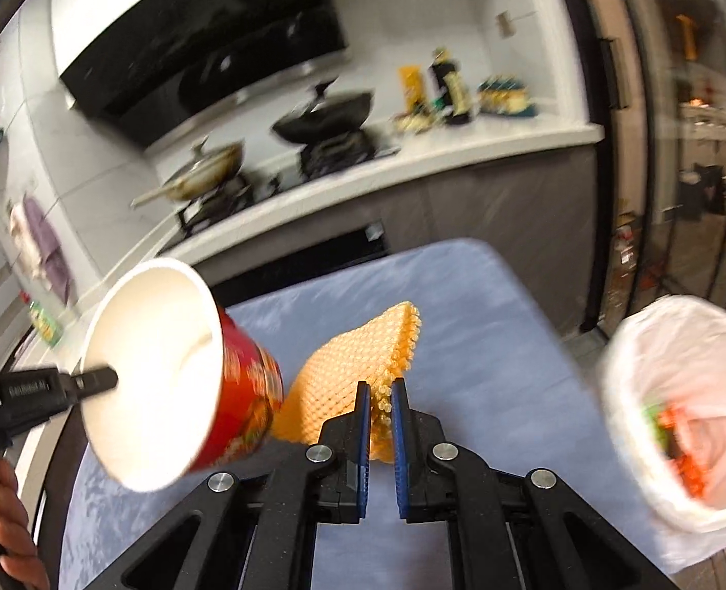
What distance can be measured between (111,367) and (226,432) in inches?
4.77

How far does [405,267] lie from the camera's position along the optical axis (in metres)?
0.434

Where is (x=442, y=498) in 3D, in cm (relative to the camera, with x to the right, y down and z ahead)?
(1.8, 4.6, 6.0)

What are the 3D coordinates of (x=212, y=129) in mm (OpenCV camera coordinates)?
(-601, -660, 1039)

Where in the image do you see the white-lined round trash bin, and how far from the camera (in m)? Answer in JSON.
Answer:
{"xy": [635, 328], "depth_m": 0.217}

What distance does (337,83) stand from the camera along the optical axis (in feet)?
3.260

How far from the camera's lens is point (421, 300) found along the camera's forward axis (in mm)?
366

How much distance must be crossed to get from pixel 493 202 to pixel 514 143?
0.159 meters

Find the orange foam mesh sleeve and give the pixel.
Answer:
(348,369)

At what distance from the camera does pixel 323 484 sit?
0.218 ft

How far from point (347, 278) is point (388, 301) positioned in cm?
9.4

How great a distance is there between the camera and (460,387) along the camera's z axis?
0.839ft

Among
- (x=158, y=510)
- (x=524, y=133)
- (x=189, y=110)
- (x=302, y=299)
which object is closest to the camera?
(x=158, y=510)

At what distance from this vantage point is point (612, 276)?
34.28 inches

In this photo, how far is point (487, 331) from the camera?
0.295 m

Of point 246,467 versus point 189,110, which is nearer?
point 246,467

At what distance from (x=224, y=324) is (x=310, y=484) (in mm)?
101

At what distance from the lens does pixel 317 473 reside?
0.067 m

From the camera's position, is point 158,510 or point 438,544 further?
point 158,510
